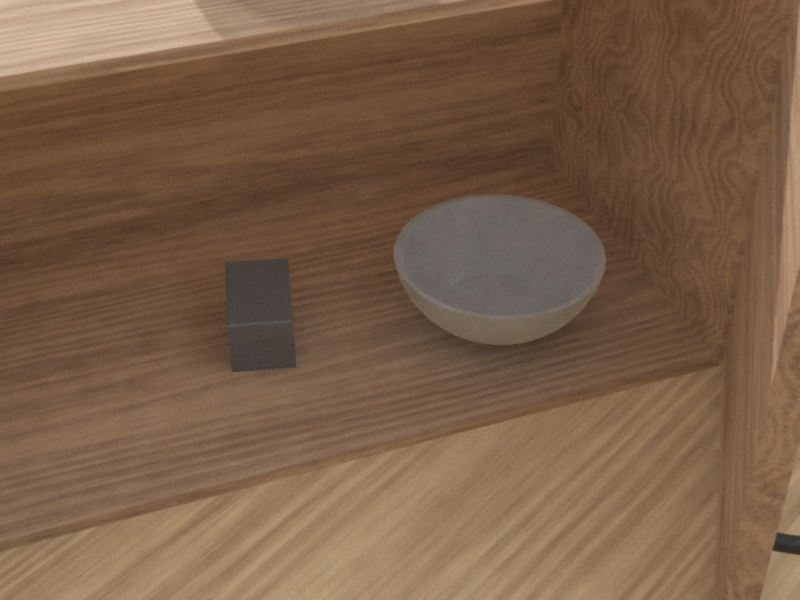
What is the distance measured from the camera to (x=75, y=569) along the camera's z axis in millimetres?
600

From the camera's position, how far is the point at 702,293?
27.81 inches

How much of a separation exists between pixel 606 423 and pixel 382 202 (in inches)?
8.77

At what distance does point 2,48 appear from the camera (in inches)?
19.38

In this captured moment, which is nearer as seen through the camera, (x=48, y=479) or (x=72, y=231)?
(x=48, y=479)

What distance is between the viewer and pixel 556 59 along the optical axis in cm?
81.3

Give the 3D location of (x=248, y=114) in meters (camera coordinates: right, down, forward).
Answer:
(-0.086, -0.105, 0.760)

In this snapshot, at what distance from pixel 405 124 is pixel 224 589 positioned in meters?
0.325

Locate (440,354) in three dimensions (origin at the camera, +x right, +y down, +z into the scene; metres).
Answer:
(0.021, 0.029, 0.708)

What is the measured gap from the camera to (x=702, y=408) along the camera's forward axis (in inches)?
26.90

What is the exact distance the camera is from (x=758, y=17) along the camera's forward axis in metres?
0.603

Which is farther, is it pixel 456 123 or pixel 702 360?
pixel 456 123

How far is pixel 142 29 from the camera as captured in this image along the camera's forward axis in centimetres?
50.4

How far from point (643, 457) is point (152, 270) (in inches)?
11.77

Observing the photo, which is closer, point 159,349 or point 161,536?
point 161,536

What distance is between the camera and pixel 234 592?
58.9 centimetres

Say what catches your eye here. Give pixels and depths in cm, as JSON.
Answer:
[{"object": "bowl", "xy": [499, 267], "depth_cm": 75.7}]

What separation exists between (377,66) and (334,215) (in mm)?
96
